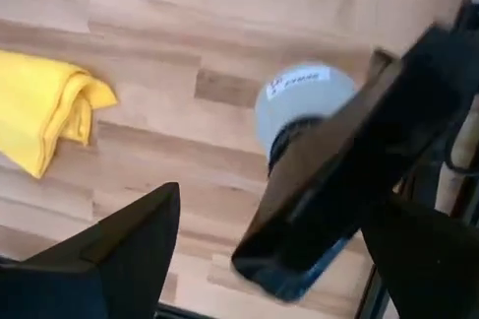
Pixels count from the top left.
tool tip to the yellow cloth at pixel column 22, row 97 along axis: 24.6 centimetres
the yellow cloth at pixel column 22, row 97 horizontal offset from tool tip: left: 25.3 centimetres
